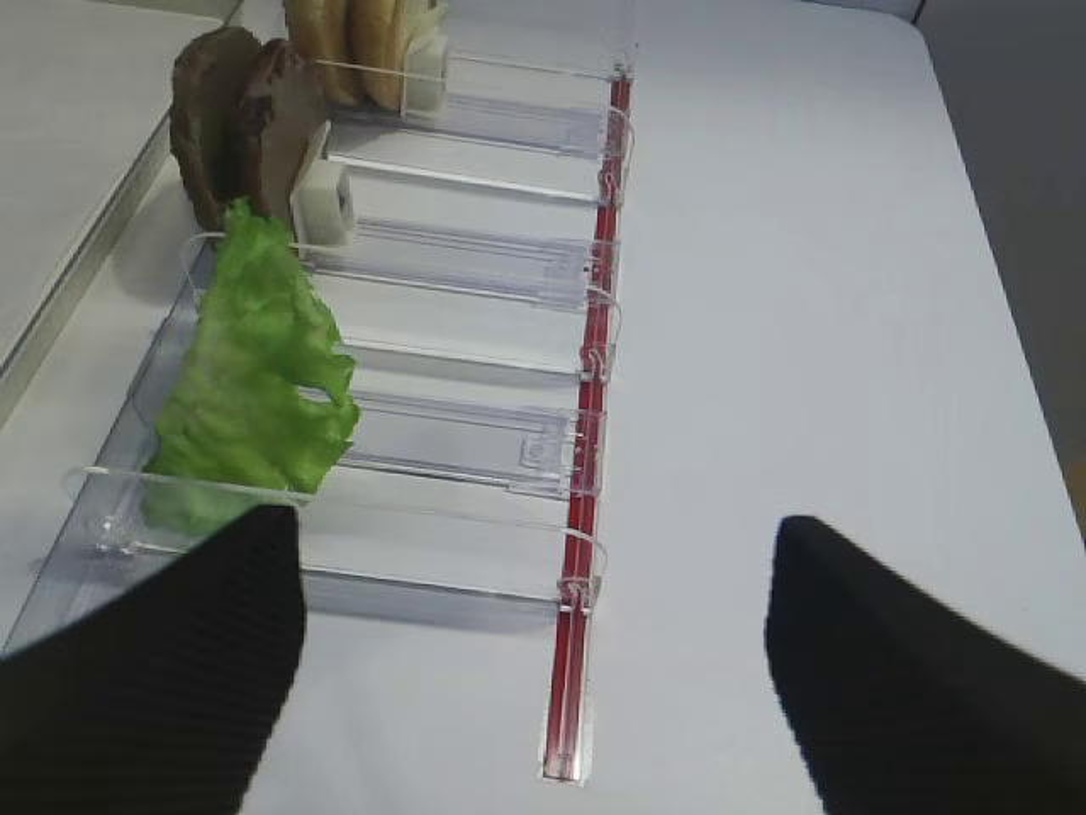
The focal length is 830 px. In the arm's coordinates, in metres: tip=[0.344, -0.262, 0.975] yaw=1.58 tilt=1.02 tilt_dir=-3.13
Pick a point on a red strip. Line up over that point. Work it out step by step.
Red strip: pixel (587, 510)
Where the gripper would land: (541, 795)
Error right in the picture ≈ 0.018 m
Error up in the picture ≈ 0.101 m
Picture right, in the arm's axes = (cos(yaw), sin(yaw)) = (cos(1.58), sin(1.58)) = (-0.009, 1.000)
Picture up, in the arm's axes = (-sin(yaw), cos(yaw)) = (-1.000, -0.009)
Move = error right × picture right + error up × picture up = 0.018 × (-0.009, 1.000) + 0.101 × (-1.000, -0.009) = (-0.101, 0.017) m
New position = tip + move = (0.344, -0.262) + (-0.101, 0.017) = (0.243, -0.245) m
Distance to move = √((-0.101)² + 0.017²) = 0.102 m
Lined up to begin with (within 0.02 m)? 0.102 ≥ 0.02, so no
